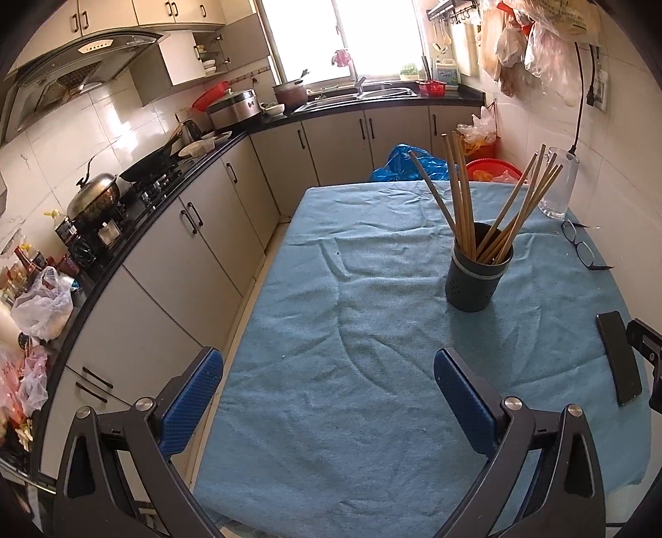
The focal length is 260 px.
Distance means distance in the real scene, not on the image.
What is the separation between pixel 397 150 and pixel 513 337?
0.851m

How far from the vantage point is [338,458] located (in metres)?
0.228

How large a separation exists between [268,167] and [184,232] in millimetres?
835

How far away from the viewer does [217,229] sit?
1.148 meters

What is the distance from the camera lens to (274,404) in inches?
11.27

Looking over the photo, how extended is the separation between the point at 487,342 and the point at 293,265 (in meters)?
0.342

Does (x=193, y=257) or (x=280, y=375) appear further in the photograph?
(x=193, y=257)

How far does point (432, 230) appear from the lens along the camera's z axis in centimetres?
44.3

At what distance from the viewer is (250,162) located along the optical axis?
4.607 feet

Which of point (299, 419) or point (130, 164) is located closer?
point (299, 419)

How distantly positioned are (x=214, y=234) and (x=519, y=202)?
47.24 inches

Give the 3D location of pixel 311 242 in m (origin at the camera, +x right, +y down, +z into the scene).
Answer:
(-0.034, -0.065, 0.490)

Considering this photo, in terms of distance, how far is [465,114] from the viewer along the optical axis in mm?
1054

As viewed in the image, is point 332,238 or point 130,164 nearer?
point 332,238

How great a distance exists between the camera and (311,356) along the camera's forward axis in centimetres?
32.7

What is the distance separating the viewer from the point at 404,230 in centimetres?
46.1

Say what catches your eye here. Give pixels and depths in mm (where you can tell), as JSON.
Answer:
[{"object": "lidded pot", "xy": [93, 197]}, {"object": "black phone", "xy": [619, 356]}, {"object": "black counter", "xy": [137, 207], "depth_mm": 846}, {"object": "chopsticks", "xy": [459, 195], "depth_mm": 275}]

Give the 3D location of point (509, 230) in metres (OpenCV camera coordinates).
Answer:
(0.219, -0.056, 0.250)
